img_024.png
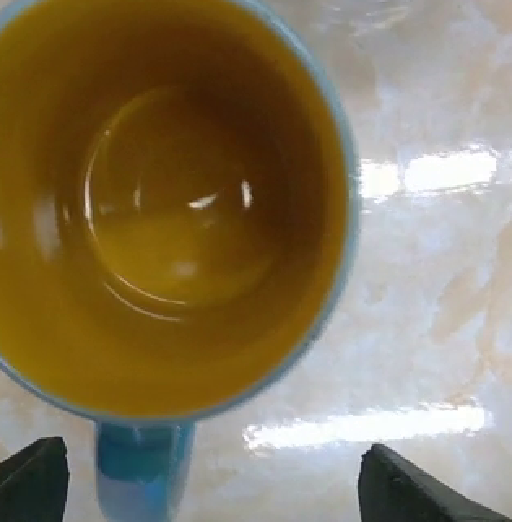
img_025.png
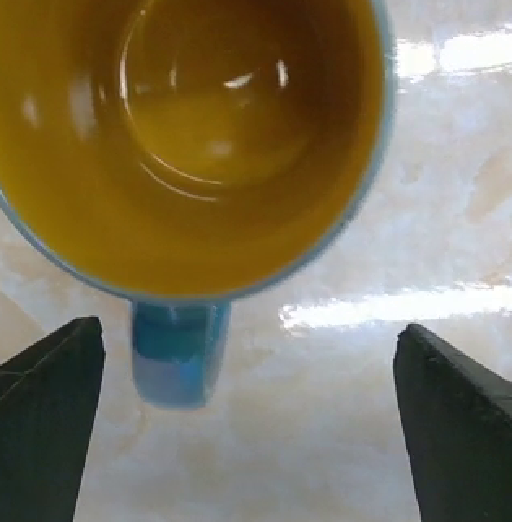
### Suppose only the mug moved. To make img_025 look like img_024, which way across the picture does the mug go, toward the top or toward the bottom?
toward the bottom

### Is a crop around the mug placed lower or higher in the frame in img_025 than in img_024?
higher

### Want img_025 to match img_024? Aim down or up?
up

